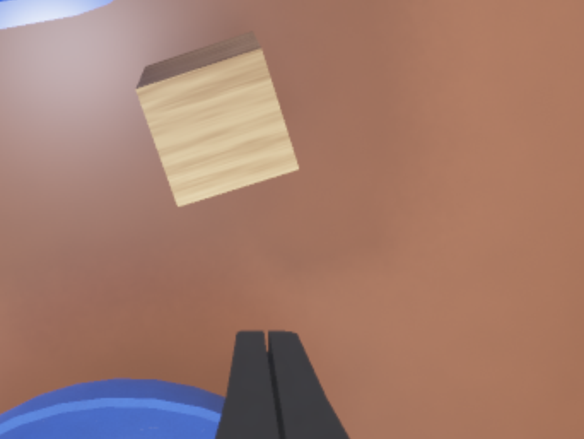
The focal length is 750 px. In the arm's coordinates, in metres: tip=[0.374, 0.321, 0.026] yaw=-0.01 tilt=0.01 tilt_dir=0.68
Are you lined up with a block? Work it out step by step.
Block: at (216, 118)
Spot straight below the gripper: (236, 154)
Offset right in the picture: about -0.006 m
Offset up in the picture: about 0.011 m
Picture right, in the arm's axes = (cos(yaw), sin(yaw)) = (cos(-0.01), sin(-0.01)) = (1.000, -0.010)
Picture up, in the arm's axes = (-sin(yaw), cos(yaw)) = (0.010, 1.000)
Move = offset right * picture right + offset up * picture up = -0.006 * (1.000, -0.010) + 0.011 * (0.010, 1.000) = (-0.006, 0.011) m
New position = tip + move = (0.374, 0.321) + (-0.006, 0.011) = (0.368, 0.332) m
Distance to move = sqrt((-0.006)^2 + 0.011^2) = 0.013 m
Lined up (within 0.02 m)? 0.013 < 0.02, so yes
